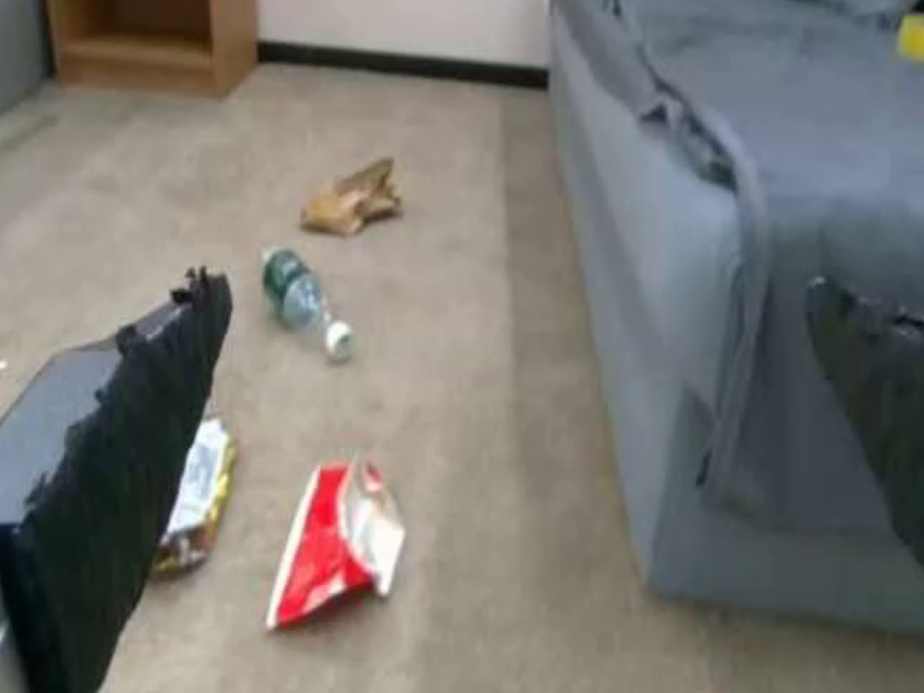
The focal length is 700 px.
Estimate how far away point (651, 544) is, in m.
0.62
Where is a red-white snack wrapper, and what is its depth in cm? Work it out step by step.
Pixel: (345, 540)
Edge pixels: (290, 536), (395, 566)
Span in pixels = √((395 - 290)² + (566 - 536)²) = 109 px
True span ≈ 9.8 cm
Distance = focal length × true span / span in pixels = 700 × 9.8 / 109 = 62.9 cm
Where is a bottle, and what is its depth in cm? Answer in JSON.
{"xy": [294, 288], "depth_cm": 90.2}
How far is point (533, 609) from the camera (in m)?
0.62
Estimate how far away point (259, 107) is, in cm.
165.7
